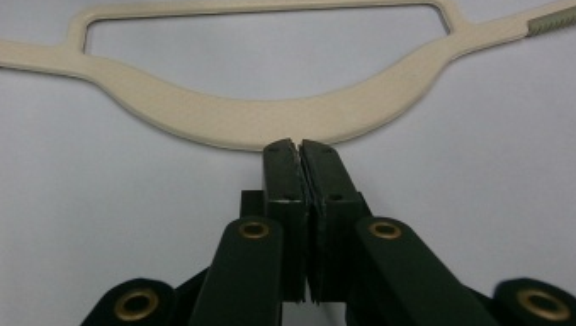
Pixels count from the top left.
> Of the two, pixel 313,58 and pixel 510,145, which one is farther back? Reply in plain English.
Pixel 313,58 is the farther one.
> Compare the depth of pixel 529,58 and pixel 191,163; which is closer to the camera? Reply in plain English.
Pixel 191,163 is closer.
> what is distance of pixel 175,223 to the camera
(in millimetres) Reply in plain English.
I'd say 93 mm.
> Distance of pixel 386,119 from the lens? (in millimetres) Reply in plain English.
Its depth is about 113 mm.
